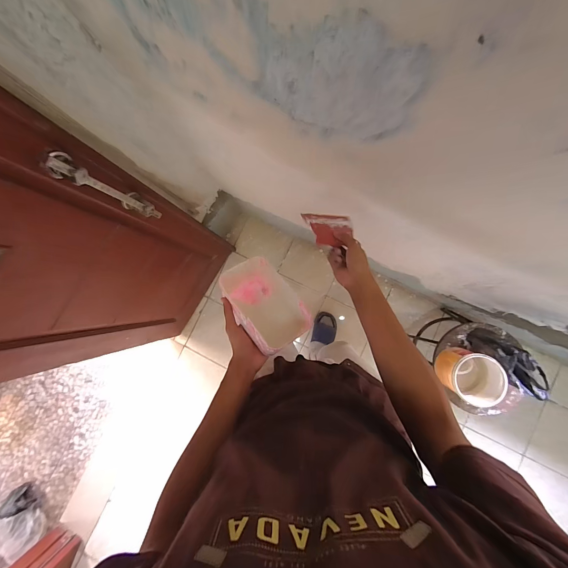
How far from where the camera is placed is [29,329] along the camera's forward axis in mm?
719

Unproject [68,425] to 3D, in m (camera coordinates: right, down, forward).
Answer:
(-1.249, 0.817, 1.709)

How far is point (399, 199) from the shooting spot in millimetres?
736

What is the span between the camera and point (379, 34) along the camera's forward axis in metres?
0.283

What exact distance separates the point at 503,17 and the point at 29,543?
259.3 centimetres

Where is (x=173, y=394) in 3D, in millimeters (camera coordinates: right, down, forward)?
(-643, 636, 1682)

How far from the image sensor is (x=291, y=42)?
347mm

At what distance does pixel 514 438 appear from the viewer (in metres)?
1.355

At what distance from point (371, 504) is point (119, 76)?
925 mm

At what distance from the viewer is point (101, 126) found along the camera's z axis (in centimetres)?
67.4

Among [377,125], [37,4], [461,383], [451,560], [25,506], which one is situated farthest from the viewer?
[25,506]

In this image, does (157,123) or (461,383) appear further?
(461,383)

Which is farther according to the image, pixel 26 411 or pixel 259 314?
pixel 26 411

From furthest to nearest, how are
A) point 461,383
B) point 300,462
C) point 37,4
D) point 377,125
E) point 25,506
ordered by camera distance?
point 25,506 → point 461,383 → point 37,4 → point 377,125 → point 300,462

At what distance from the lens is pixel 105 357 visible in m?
1.696

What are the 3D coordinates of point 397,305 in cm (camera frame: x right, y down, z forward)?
(61.9, 11.0, 149.5)

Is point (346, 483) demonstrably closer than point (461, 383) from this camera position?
Yes

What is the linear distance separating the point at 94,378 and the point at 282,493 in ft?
5.994

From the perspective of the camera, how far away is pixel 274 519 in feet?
0.811

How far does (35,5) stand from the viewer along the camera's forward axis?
47.9 centimetres

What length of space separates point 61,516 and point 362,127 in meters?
2.351

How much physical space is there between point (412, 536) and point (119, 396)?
1.846 m

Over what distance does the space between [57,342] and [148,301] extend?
11.68 inches
